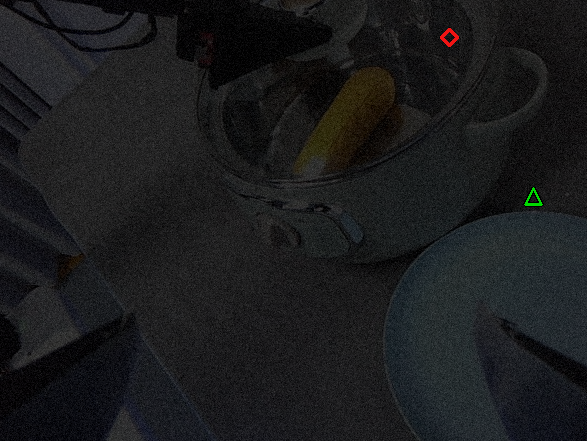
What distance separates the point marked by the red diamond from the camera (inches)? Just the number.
15.4
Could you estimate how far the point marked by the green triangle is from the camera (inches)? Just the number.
15.6
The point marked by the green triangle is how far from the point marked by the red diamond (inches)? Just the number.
5.7
